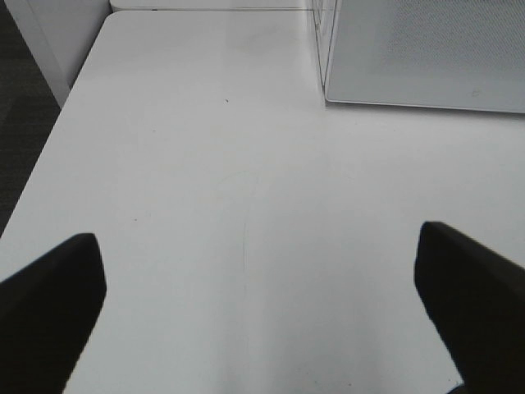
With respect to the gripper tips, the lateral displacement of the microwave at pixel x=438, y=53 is 20.7 cm to the right.
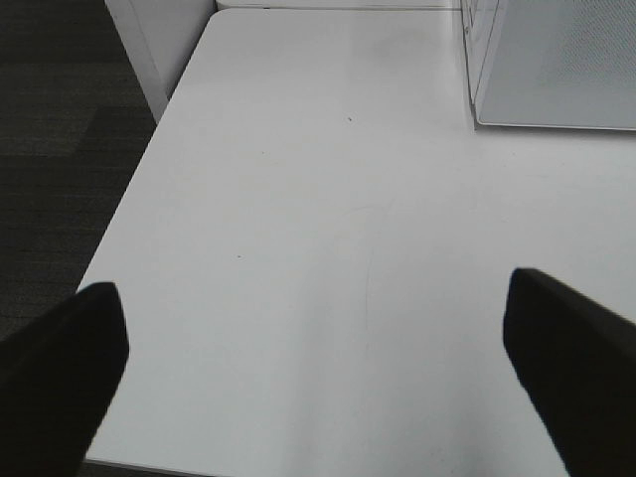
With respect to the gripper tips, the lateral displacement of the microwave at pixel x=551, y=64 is 21.4 cm to the right.
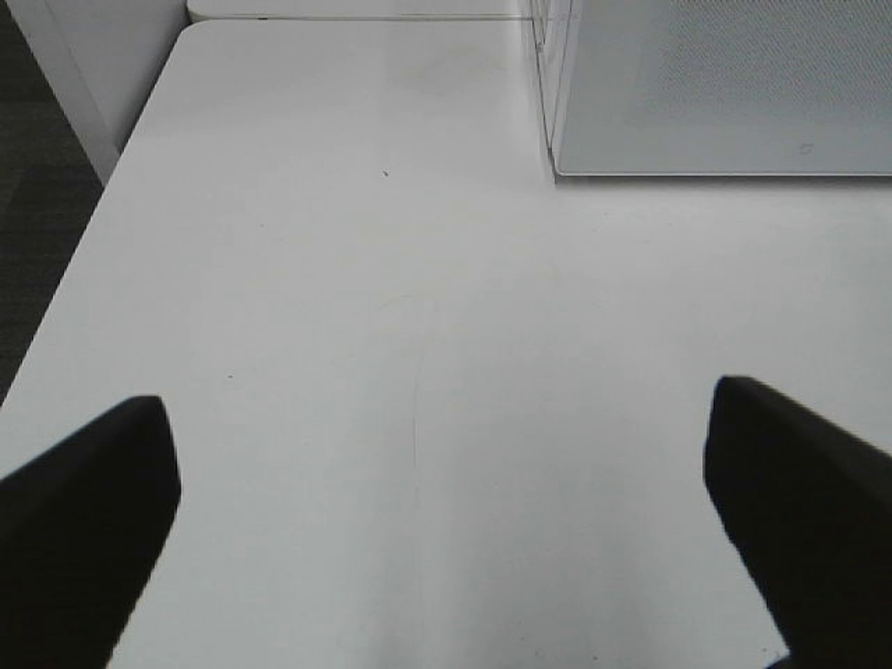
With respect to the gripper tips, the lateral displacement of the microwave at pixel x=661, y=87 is 14.9 cm to the right.
